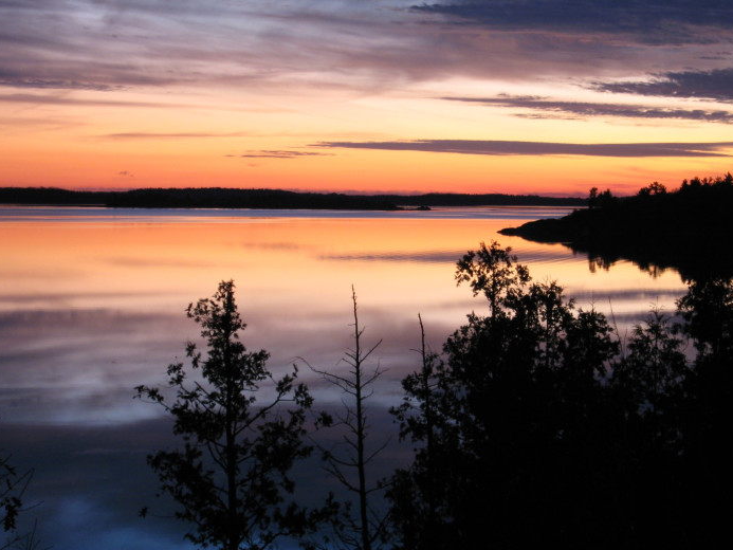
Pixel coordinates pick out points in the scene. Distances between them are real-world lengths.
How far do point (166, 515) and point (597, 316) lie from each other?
43.0 ft

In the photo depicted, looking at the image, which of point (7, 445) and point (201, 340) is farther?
point (201, 340)

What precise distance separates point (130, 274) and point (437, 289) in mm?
27434

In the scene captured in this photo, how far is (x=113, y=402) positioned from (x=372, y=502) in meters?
12.3

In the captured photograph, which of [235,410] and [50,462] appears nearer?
[235,410]

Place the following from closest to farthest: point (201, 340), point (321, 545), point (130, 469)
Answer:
point (321, 545)
point (130, 469)
point (201, 340)

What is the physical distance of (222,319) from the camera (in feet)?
61.8

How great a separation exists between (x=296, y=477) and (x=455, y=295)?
33377 millimetres

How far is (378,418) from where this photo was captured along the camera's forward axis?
24872mm

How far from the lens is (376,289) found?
5628cm

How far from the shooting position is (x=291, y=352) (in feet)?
114

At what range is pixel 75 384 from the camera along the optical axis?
30128 mm

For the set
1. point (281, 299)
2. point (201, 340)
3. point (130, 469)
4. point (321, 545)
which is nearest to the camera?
point (321, 545)

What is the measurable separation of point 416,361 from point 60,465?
16295mm

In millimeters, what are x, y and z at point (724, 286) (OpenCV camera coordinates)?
(10662, 333, 21815)

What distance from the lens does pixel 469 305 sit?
1910 inches

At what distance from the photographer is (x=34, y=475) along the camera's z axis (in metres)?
20.3

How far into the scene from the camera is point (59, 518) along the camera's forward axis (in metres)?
18.2

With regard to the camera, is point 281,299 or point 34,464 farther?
point 281,299

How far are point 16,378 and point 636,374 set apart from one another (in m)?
24.5

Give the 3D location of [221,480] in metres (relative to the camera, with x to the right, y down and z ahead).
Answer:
(-3.92, 5.57, 20.11)

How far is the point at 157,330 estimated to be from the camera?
4086 centimetres

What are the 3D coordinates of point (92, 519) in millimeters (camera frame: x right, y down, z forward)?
(-6633, 5933, 18058)
